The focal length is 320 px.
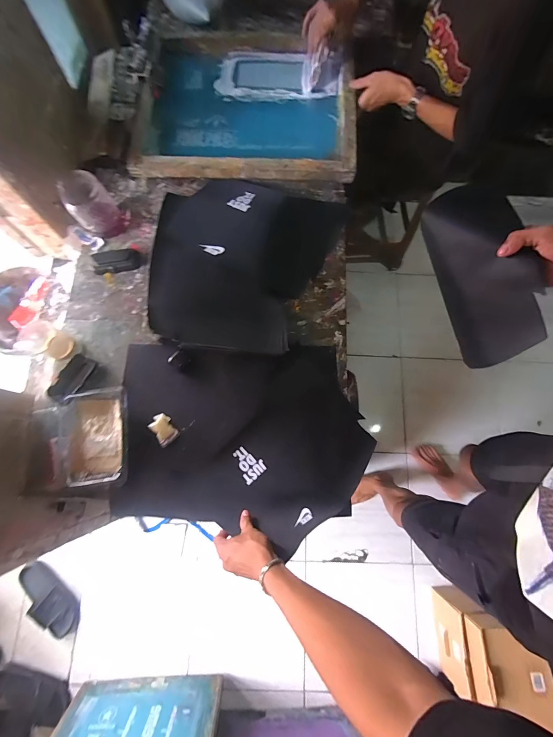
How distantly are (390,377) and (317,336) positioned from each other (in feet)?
2.329

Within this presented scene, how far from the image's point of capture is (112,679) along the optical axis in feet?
3.373

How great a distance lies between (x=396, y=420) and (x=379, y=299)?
50.3 centimetres

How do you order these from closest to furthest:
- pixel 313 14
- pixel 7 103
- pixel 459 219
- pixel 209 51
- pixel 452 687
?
pixel 459 219
pixel 7 103
pixel 313 14
pixel 209 51
pixel 452 687

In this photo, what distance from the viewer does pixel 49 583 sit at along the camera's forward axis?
1089mm

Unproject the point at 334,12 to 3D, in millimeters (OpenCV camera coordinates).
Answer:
(129, -786, 706)

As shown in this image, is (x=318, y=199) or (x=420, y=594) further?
(x=420, y=594)

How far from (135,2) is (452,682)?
226.0cm

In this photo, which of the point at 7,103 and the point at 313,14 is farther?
the point at 313,14

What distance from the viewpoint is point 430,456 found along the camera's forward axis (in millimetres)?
1193

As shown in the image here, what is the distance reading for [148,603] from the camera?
3.914 ft

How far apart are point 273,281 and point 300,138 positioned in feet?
1.212

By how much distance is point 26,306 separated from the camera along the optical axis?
0.983 meters

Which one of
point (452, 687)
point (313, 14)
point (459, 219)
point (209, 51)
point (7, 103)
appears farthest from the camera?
point (452, 687)

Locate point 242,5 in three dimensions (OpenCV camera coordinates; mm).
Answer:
(-98, -1047, 923)

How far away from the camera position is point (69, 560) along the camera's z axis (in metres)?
1.148

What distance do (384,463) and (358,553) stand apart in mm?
335

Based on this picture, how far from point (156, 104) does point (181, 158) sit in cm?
22.5

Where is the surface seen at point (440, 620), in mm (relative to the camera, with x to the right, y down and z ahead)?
(534, 817, 1039)

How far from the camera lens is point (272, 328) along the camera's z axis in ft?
2.346

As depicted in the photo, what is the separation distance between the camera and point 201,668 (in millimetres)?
1062

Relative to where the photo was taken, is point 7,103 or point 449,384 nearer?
point 7,103

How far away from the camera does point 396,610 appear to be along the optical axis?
1085mm
